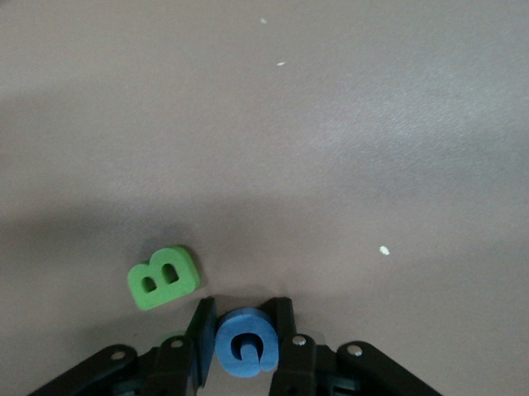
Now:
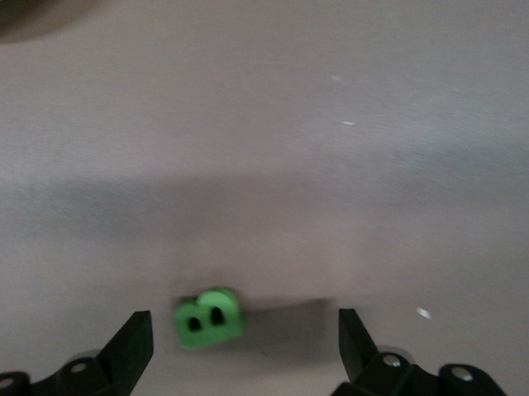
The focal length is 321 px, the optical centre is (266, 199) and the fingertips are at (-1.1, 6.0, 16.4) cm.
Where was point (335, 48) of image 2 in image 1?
out of view
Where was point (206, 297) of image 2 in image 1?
[159, 254]
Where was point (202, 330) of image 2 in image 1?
[157, 289]
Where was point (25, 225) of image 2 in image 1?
out of view
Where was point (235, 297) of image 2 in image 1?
[189, 254]
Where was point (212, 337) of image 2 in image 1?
[168, 295]
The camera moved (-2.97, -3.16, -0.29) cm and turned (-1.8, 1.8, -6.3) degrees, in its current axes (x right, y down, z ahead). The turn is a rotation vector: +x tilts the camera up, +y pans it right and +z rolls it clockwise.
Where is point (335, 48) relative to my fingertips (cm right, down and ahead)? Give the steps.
In image 1: out of view, so can't triangulate
Depth: about 15.1 cm
Right of the camera = (x - centre x) * depth / focal length = (335 - 266) * 15.1 / 321 = 3.2 cm
Down from the camera = (y - centre y) * depth / focal length = (48 - 199) * 15.1 / 321 = -7.1 cm
Offset = (right, down, depth) - fingertips = (3.2, -7.1, 15.1) - (-1.1, 6.0, 16.4) = (4.3, -13.1, -1.3) cm
Is that point where the fingertips would close? no
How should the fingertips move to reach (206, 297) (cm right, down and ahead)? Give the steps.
In image 1: (159, 254)
Lens distortion: small
With the camera's turn undone = (159, 254) rotated by (1.8, -1.8, 6.3) degrees = (143, 232)
Disparity in y = 232 - 297 = -65 px
Pixels from centre = 232 - 199 = 33 px
Depth = (focal length * move down - pixels from centre * move ahead) / disparity = (321 * (-3.16) - 33 * (-0.29)) / (-65) = (-1014.36 - (-9.57)) / (-65) = -1004.79 / (-65) = 15.5 cm
Right of the camera = (x - centre x) * depth / focal length = (206 - 266) * 15.5 / 321 = -2.9 cm
Down from the camera = (y - centre y) * depth / focal length = (297 - 199) * 15.5 / 321 = 4.7 cm
Offset = (right, down, depth) - fingertips = (-2.9, 4.7, 15.5) - (-1.1, 6.0, 16.4) = (-1.8, -1.3, -0.9) cm
Is that point where the fingertips would close? maybe
